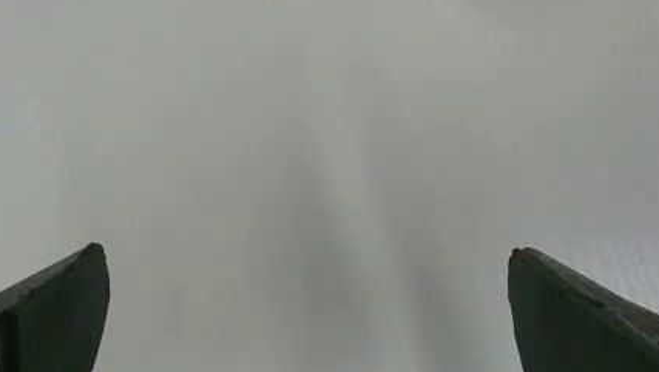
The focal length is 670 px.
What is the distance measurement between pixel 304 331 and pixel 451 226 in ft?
0.23

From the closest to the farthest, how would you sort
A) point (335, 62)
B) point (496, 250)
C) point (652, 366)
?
point (652, 366) → point (496, 250) → point (335, 62)

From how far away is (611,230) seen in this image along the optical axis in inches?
9.81

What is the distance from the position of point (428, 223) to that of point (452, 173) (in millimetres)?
22

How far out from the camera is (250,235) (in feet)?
0.90

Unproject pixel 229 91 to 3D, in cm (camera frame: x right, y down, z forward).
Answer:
(-4.4, -4.1, 29.2)

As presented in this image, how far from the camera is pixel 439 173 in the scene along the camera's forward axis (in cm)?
26.6

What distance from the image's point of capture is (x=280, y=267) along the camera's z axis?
0.27 meters

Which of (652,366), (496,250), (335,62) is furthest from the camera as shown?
(335,62)

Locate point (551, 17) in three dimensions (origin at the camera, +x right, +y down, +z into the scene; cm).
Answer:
(9.1, -6.9, 27.1)

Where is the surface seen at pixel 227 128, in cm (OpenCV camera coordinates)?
(-4.4, -2.5, 28.8)

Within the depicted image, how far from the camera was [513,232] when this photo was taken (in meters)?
0.26

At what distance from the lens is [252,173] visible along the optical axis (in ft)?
0.92

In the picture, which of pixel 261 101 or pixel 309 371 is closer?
pixel 309 371

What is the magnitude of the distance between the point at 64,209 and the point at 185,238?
0.198ft

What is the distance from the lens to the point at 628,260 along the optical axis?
246mm

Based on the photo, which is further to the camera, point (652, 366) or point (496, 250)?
point (496, 250)

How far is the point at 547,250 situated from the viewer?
9.92 inches

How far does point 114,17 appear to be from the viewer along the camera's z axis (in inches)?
12.26

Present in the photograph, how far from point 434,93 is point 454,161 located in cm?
3.0

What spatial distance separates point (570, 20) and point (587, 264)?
98mm

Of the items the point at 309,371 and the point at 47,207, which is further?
the point at 47,207

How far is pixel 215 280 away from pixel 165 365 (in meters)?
0.04
